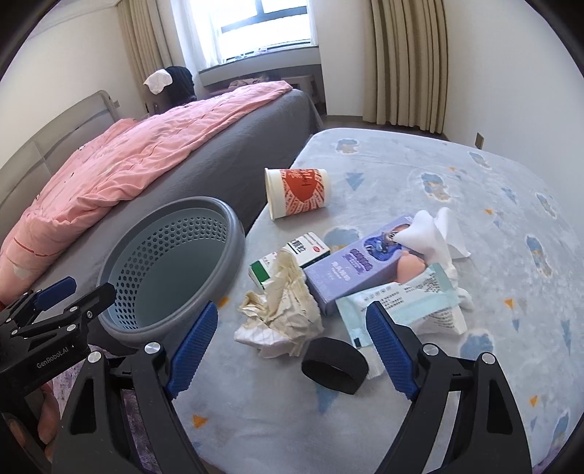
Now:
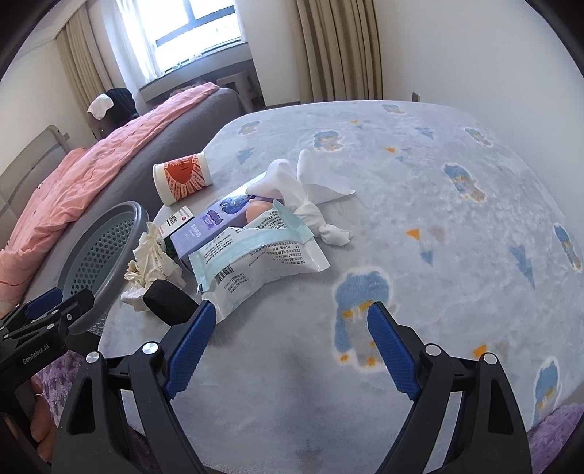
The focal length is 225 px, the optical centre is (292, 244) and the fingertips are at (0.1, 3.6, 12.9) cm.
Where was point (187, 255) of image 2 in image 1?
[334, 300]
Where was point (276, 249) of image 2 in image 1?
[441, 315]
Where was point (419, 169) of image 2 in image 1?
[510, 238]
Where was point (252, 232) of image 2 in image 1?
[421, 294]
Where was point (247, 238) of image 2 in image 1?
[418, 300]
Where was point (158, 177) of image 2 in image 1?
[274, 187]
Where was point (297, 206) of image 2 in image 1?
[445, 268]
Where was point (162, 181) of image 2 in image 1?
[279, 192]
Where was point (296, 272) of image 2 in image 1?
[438, 331]
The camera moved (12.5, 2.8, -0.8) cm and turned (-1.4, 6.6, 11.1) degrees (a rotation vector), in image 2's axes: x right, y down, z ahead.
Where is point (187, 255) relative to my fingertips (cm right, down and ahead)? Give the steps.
Same point in image 1: (334, 300)
Lens distortion: too large to triangulate
Estimated depth ≈ 20.0 cm
Right of the camera ≈ -10.2 cm
Down from the camera ≈ 1.1 cm
From the fingertips = (right, down, depth) - fingertips = (-10.2, 1.1, 20.0) - (0.1, 3.6, 12.9) = (-10.3, -2.5, 7.1) cm
Is that point where the fingertips would close? no
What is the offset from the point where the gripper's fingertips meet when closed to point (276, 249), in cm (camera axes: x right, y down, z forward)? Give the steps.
Same point in image 1: (441, 315)
Lens distortion: too large to triangulate
Estimated depth ≈ 16.9 cm
Right of the camera = (x - centre x) * depth / focal length = (276 - 292) * 16.9 / 225 = -1.2 cm
Down from the camera = (y - centre y) * depth / focal length = (249 - 244) * 16.9 / 225 = 0.4 cm
From the fingertips = (right, down, depth) - fingertips = (-1.2, 0.4, 16.9) - (0.1, 3.6, 12.9) = (-1.3, -3.2, 4.0) cm
Is that point where the fingertips would close? no
